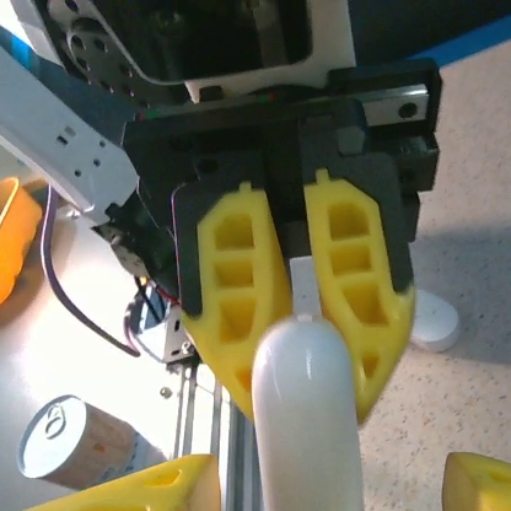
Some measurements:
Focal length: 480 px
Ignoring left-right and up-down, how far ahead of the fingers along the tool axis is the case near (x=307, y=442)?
0.5cm

